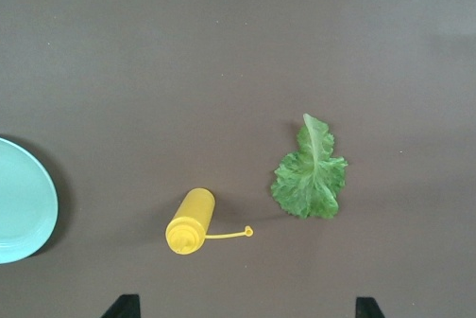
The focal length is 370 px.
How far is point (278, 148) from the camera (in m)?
0.57
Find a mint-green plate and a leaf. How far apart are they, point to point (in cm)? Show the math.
Mint-green plate: at (13, 194), depth ≈ 54.8 cm
Leaf: at (309, 182), depth ≈ 57.0 cm
Difference in the image plane ≈ 44.9 cm
Depth difference = 57.0 - 54.8 = 2.2 cm
Total distance = √(difference in the image plane² + depth difference²) = √(44.9² + 2.2²) = 45.0 cm
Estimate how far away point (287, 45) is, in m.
0.54
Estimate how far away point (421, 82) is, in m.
0.56
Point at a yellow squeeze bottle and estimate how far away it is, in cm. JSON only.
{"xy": [188, 227], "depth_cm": 43.0}
